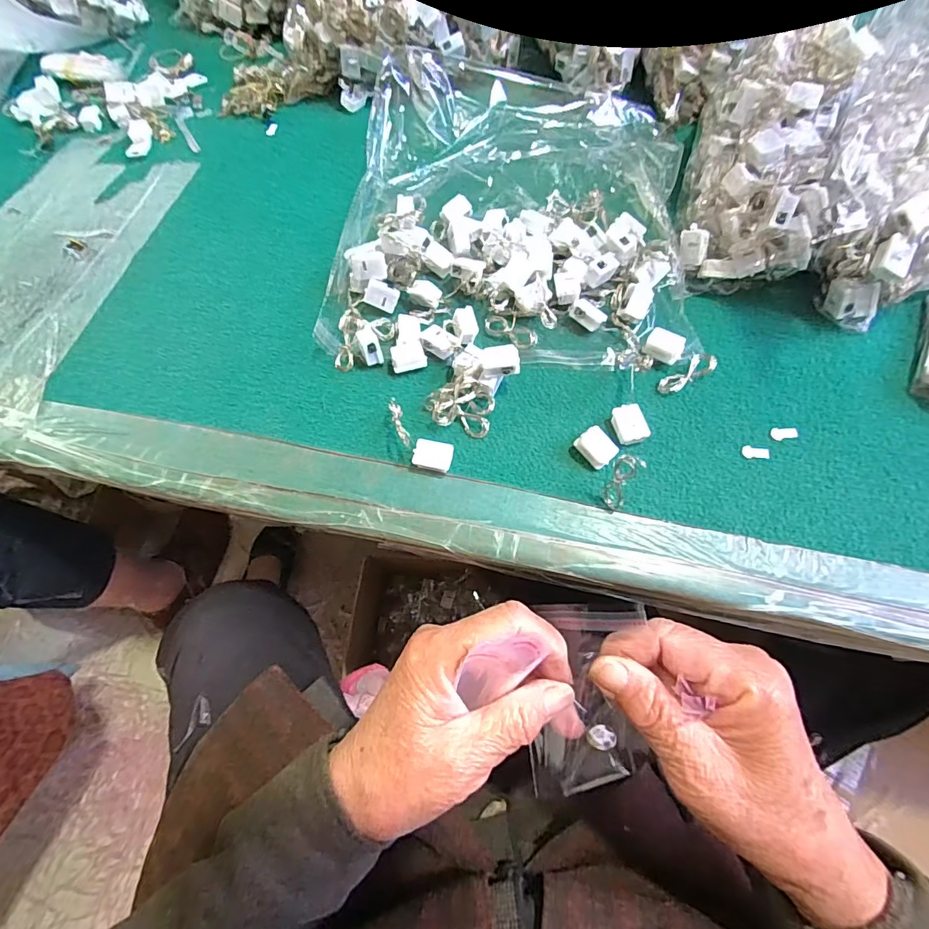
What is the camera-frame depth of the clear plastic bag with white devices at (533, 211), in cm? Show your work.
Edges: (315, 339), (700, 342)
True size parallel to the image plane ≈ 34.0 cm
Size in the image = √((700 − 315)² + (342 − 339)²) = 385 px
Focal length ≈ 460 px
Depth = focal length × true size ÷ size in the image = 460 × 34.0 ÷ 385 = 40.6 cm
